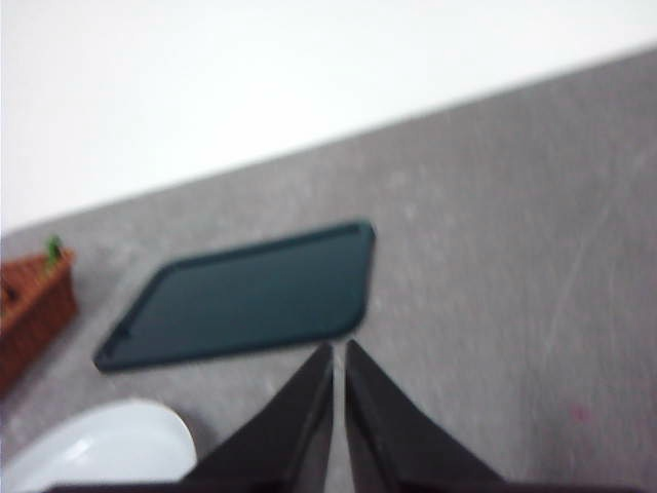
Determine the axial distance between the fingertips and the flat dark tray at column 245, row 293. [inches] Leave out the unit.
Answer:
11.9
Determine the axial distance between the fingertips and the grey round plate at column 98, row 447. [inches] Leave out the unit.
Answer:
6.4
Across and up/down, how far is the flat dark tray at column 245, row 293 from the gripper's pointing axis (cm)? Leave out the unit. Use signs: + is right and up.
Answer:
-8.9, -13.6
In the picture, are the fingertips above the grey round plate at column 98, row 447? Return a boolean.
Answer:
true
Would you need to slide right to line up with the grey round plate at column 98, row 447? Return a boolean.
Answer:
false
